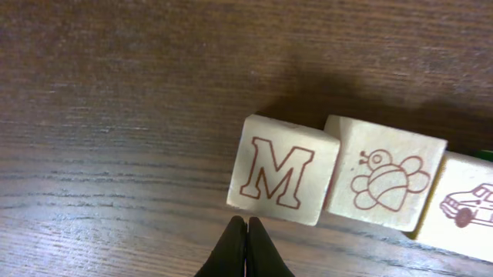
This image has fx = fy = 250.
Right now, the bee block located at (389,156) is 5.6 cm from the gripper tips.
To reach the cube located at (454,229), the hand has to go right.
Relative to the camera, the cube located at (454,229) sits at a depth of 7.6 cm.
